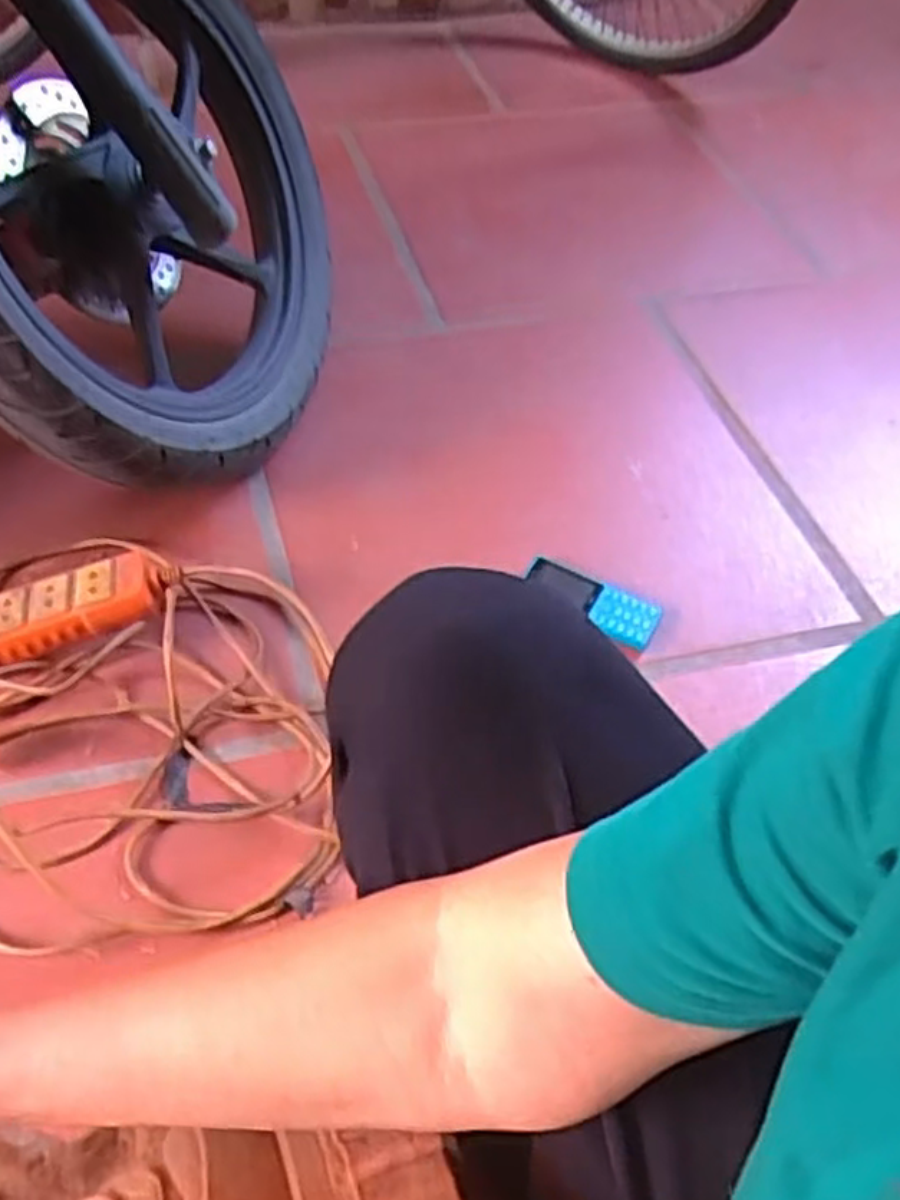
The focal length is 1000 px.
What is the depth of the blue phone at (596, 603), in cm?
90.2
